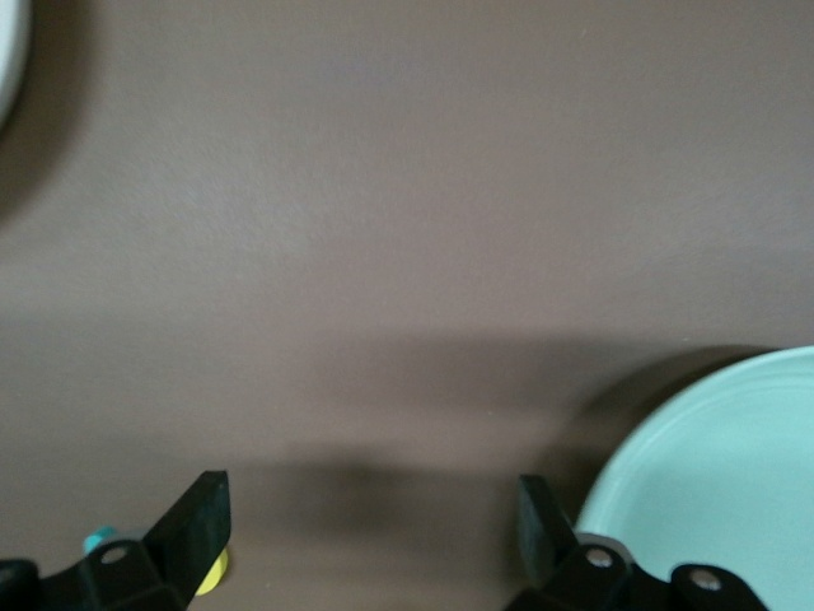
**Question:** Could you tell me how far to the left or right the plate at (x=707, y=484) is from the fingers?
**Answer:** 13.4 centimetres to the right

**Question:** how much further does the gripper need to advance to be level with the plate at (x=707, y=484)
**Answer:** 3.4 centimetres

